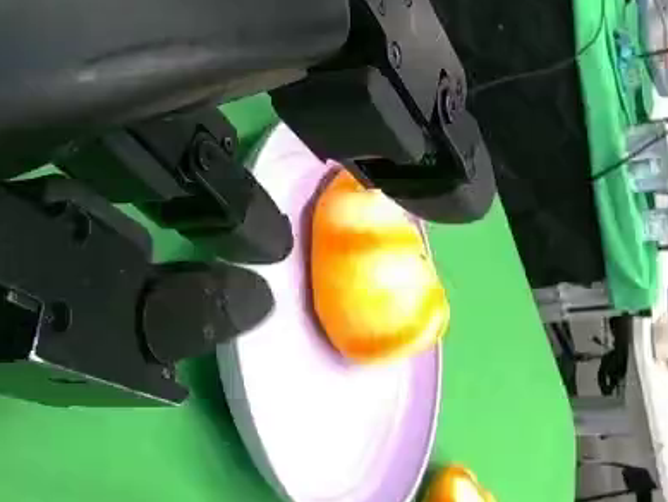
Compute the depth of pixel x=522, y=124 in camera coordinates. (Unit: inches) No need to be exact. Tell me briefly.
Looking through the camera, pixel x=522, y=124 is about 37 in away.
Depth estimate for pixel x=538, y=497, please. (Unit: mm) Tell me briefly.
Looking through the camera, pixel x=538, y=497 is about 620 mm away.
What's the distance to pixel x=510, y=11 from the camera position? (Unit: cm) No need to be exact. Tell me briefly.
Measured from the camera, pixel x=510, y=11 is 84 cm away.
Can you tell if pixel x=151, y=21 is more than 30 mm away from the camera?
yep
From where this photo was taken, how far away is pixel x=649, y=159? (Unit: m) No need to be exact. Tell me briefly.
Pixel x=649, y=159 has a depth from the camera of 0.95 m.
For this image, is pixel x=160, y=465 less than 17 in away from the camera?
yep
